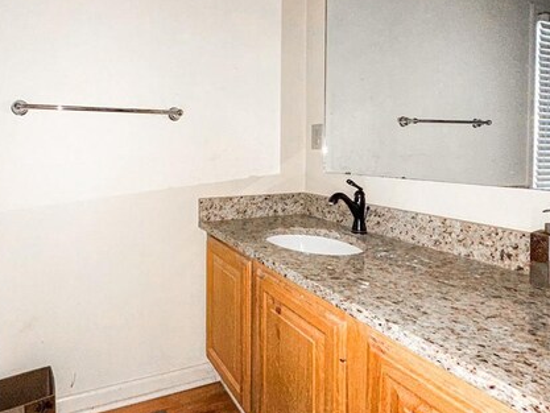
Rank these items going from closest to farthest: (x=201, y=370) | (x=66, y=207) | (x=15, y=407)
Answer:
(x=15, y=407)
(x=66, y=207)
(x=201, y=370)

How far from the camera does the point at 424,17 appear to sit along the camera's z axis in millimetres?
1540

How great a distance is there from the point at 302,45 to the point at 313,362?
64.6 inches

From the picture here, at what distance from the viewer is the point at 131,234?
179 cm

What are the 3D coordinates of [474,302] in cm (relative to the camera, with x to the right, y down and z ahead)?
(44, 21, 93)

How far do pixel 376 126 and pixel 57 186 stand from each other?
53.8 inches

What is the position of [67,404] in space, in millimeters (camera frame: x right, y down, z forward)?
(-917, 875, 1694)

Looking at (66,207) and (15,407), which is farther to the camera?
(66,207)

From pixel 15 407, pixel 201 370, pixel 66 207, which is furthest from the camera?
pixel 201 370

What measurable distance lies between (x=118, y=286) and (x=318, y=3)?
5.47 feet

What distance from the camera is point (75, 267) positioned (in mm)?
1679

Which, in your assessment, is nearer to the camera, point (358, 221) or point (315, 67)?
point (358, 221)

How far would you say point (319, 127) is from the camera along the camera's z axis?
6.74 ft

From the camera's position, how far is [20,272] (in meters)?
1.58

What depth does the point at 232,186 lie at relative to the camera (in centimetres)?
201

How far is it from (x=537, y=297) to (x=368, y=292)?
1.24ft

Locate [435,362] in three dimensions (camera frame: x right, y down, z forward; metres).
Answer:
(0.27, 0.27, 0.71)

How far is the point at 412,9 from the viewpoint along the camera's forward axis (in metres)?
1.59

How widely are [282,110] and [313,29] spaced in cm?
42

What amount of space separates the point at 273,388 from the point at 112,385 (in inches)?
35.6

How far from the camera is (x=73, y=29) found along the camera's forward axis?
5.38ft

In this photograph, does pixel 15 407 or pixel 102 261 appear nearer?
pixel 15 407

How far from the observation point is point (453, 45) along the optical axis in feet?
4.71
